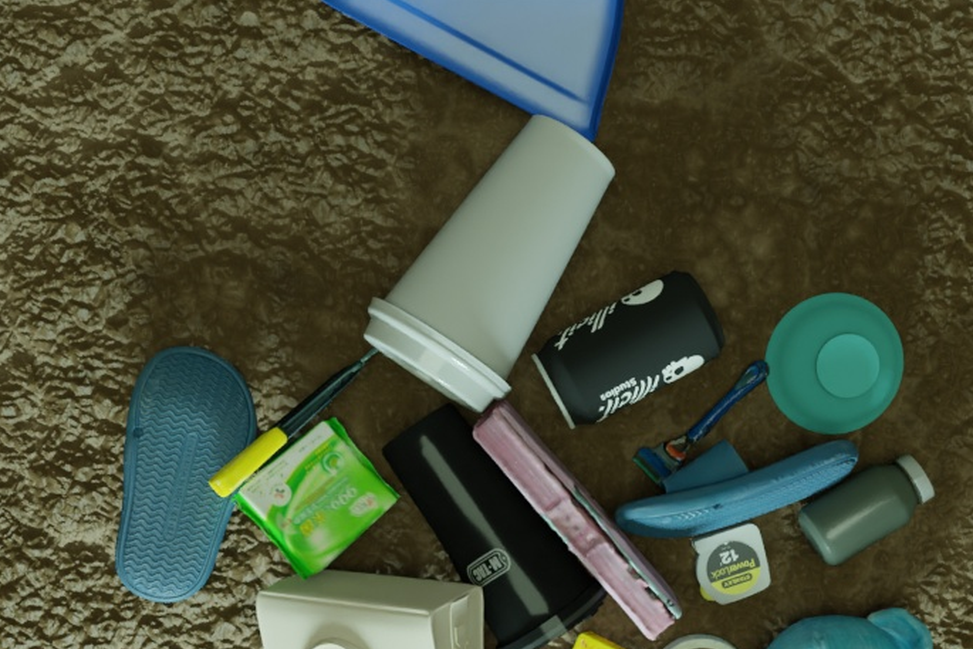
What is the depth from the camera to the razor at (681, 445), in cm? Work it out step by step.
Edges: (762, 360), (646, 476)
True size across the view: about 14.1 cm
Size in the image = sqrt((762 - 646)^2 + (476 - 360)^2) = 164 px
Focal length: about 1300 px
Depth = focal length * true size / size in the image = 1300 * 14.1 / 164 = 111.8 cm
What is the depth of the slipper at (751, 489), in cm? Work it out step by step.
Edges: (625, 531), (857, 460)
True size across the view: about 20.5 cm
Size in the image = sqrt((857 - 625)^2 + (531 - 460)^2) = 243 px
Depth = focal length * true size / size in the image = 1300 * 20.5 / 243 = 109.7 cm
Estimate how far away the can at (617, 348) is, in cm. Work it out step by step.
Edges: (550, 392), (712, 306)
True size across the view: about 15.2 cm
Size in the image = sqrt((712 - 550)^2 + (392 - 306)^2) = 183 px
Depth = focal length * true size / size in the image = 1300 * 15.2 / 183 = 108.0 cm
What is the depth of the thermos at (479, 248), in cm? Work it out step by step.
Edges: (582, 135), (419, 379)
True size across the view: about 23.6 cm
Size in the image = sqrt((582 - 419)^2 + (379 - 135)^2) = 293 px
Depth = focal length * true size / size in the image = 1300 * 23.6 / 293 = 104.7 cm
